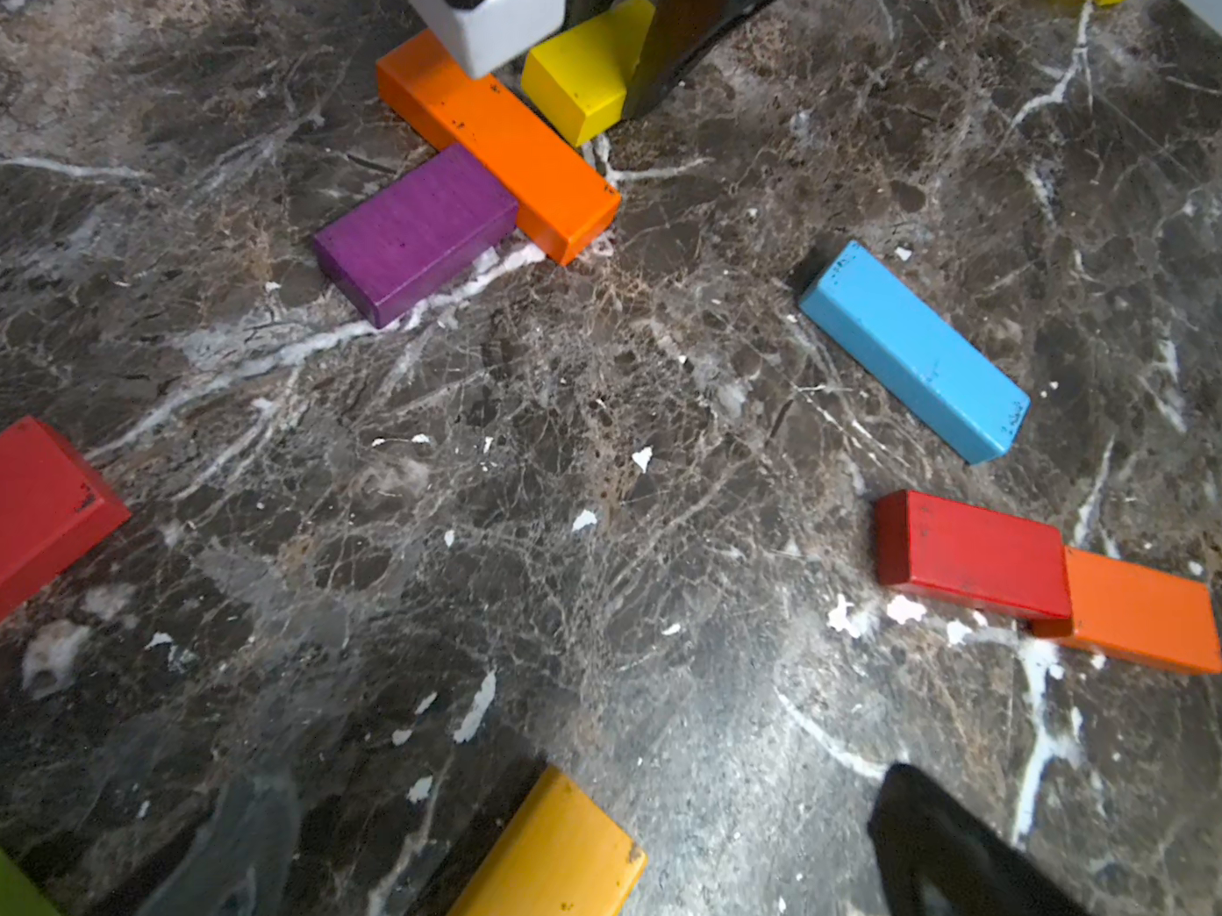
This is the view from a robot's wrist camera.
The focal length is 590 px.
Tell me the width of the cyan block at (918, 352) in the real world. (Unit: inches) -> 1.3 in wide.
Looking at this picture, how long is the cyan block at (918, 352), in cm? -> Around 8.7 cm, longest side.
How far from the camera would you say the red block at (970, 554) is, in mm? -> Roughly 191 mm.
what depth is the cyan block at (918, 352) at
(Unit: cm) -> 21.2 cm.
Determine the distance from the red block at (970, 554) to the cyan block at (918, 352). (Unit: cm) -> Close to 6.8 cm.
